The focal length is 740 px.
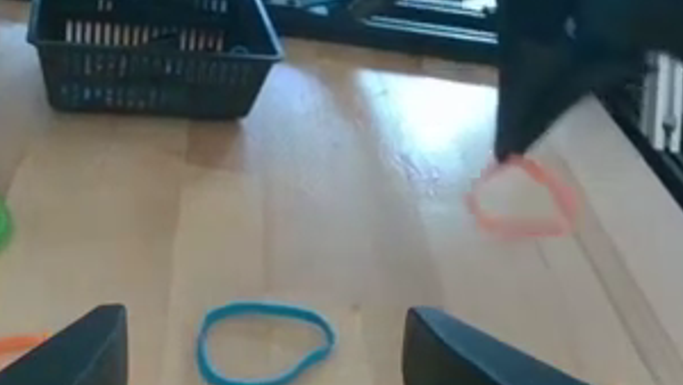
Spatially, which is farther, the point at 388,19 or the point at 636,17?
the point at 388,19

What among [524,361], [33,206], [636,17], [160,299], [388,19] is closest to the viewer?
[524,361]

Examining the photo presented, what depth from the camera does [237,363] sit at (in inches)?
12.76

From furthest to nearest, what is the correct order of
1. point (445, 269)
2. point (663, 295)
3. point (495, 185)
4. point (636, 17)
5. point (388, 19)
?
point (388, 19) → point (495, 185) → point (663, 295) → point (445, 269) → point (636, 17)

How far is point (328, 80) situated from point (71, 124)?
0.20 m

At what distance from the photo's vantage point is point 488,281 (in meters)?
0.42

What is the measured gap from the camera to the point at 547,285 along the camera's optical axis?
0.43 meters

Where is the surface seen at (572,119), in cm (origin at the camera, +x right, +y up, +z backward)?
(17.2, 5.5, -61.1)

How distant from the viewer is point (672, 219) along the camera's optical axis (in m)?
0.52

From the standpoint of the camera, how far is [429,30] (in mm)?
640

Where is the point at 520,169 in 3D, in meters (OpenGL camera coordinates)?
(0.116, 0.015, -0.527)

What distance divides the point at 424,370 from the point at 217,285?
0.27 meters

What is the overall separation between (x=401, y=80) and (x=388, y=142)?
98 millimetres

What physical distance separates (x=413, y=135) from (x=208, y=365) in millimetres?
266

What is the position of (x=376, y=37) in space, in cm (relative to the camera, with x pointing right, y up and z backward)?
(2.6, 12.8, -62.9)

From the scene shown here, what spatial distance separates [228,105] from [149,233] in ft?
0.41

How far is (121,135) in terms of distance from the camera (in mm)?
443

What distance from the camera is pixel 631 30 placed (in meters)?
0.32

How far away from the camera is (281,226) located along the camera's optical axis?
41.0cm

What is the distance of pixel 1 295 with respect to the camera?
31.6cm

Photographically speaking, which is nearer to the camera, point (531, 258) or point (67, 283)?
point (67, 283)

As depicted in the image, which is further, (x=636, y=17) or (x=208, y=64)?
(x=208, y=64)
